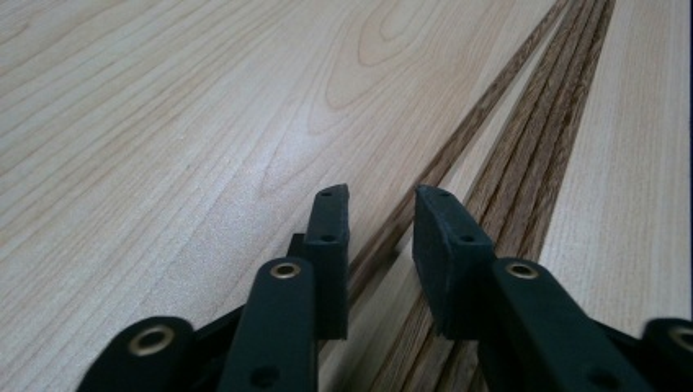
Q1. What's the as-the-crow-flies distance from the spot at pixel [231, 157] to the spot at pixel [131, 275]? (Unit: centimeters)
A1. about 4.8 centimeters

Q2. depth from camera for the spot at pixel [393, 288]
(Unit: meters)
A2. about 0.107 meters

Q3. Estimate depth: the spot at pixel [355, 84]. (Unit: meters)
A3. about 0.149 meters

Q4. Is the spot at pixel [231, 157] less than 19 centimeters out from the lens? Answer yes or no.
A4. yes

